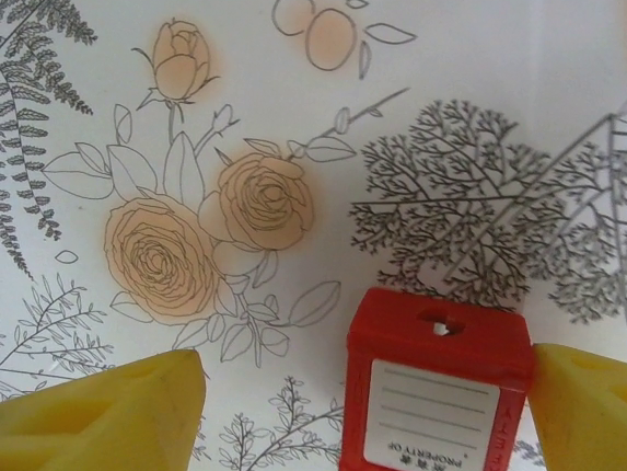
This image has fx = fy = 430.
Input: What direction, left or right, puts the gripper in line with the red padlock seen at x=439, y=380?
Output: right
